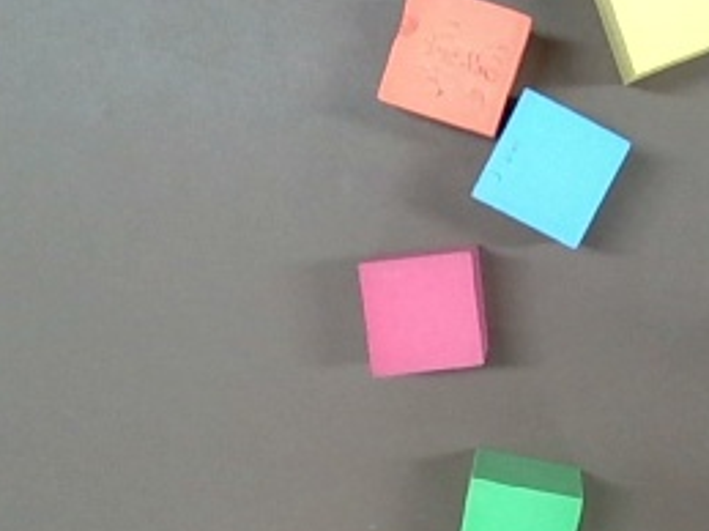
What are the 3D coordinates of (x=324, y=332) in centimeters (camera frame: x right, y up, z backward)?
(-1.6, -4.0, -62.0)

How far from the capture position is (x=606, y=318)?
59.6cm

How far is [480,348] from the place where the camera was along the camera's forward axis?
0.549 m

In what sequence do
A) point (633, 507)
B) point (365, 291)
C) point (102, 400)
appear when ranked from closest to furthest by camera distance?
point (365, 291)
point (633, 507)
point (102, 400)

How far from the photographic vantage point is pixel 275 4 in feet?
1.998

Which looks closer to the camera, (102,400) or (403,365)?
(403,365)

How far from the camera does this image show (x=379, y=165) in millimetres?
608

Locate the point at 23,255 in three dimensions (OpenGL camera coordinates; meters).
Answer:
(-0.189, 0.003, -0.642)

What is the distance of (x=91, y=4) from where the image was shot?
62.3 centimetres

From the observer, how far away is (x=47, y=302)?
2.108 ft

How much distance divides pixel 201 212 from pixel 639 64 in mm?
256

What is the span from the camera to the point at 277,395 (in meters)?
0.627

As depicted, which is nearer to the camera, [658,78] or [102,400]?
[658,78]

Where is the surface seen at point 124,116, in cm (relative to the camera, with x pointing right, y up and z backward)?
(-12.6, 8.1, -62.6)

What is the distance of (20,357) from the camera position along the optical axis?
2.125 ft

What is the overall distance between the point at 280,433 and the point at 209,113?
0.611 ft

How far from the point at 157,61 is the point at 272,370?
18.3 cm

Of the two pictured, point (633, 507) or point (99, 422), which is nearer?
point (633, 507)

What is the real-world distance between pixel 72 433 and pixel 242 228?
0.162 m

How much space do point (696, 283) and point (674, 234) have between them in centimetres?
3.1

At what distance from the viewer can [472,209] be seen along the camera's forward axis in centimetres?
60.3

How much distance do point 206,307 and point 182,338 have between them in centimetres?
2.3

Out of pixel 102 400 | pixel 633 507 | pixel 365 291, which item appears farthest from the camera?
pixel 102 400
